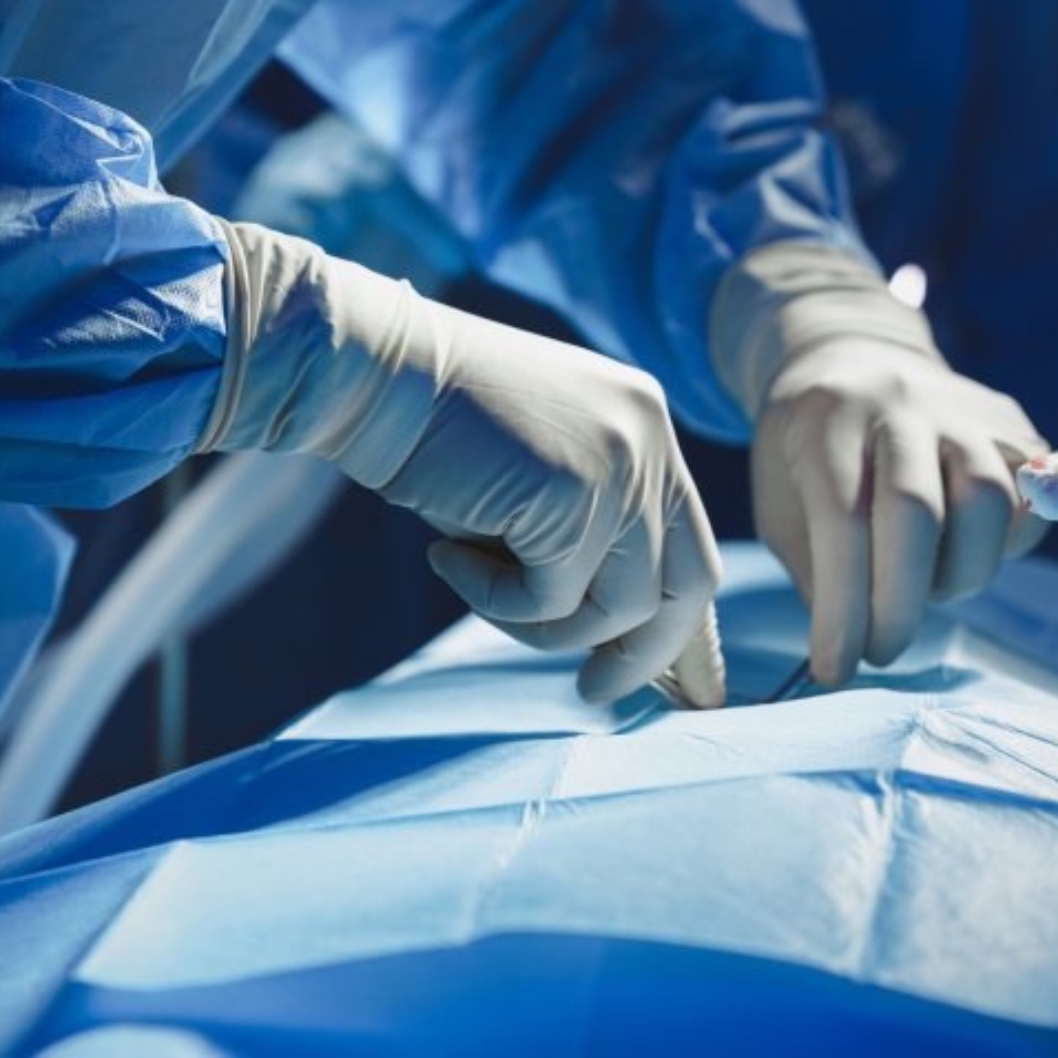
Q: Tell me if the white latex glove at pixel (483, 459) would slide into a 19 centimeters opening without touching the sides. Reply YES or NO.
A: YES
